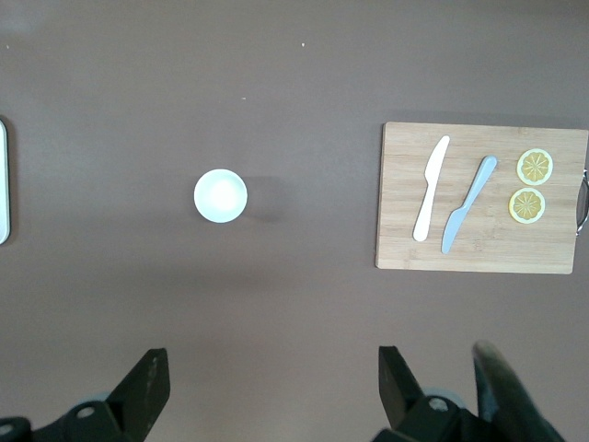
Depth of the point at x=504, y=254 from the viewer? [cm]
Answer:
59.1
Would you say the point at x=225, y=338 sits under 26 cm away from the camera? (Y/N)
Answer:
N.
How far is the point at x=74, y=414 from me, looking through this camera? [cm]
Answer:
10.1
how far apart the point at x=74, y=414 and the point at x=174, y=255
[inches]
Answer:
20.3
